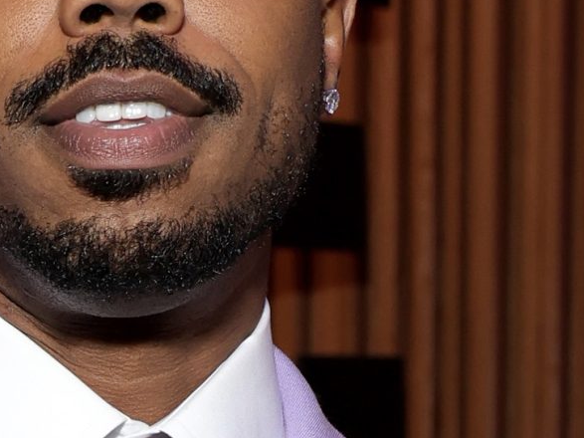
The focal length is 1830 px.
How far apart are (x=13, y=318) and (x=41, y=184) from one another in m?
0.14

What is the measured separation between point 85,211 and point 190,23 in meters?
0.15

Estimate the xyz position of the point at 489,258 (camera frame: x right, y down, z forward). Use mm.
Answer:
(313, 61, 2972)

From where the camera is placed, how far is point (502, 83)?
2.99m

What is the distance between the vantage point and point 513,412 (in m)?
2.97

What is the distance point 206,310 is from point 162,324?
36 mm

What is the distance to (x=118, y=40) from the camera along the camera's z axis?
3.92 feet

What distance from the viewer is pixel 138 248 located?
3.95 feet

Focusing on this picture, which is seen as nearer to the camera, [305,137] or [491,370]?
[305,137]

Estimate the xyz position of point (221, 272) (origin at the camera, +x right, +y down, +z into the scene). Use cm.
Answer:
(-5, 4, 125)

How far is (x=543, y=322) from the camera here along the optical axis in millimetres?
2931

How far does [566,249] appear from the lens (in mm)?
2936

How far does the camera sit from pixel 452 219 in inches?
119

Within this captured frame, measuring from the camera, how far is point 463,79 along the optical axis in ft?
9.96

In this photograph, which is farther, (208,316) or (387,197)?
(387,197)

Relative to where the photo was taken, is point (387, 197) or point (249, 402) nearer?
point (249, 402)

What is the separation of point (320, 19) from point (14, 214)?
11.4 inches

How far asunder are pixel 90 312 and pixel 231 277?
0.11 m

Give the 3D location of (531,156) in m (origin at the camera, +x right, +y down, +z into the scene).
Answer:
(0.37, -0.10, 2.93)

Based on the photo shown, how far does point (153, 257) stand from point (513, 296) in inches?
71.2

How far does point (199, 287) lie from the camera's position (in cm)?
126
